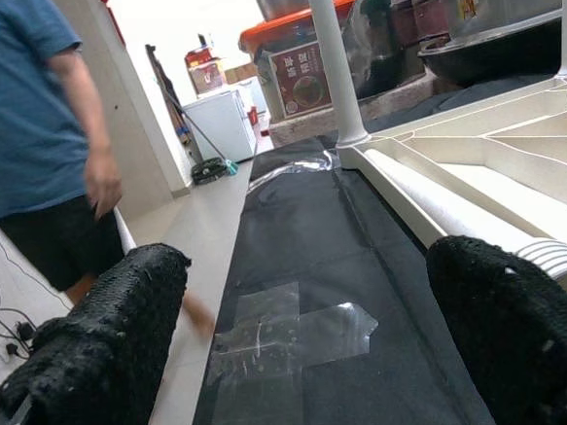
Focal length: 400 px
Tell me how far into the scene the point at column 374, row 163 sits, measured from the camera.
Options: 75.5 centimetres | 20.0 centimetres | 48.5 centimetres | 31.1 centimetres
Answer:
48.5 centimetres
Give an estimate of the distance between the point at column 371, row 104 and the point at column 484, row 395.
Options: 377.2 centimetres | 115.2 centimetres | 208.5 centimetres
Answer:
115.2 centimetres
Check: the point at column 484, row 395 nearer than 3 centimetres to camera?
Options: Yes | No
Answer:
No
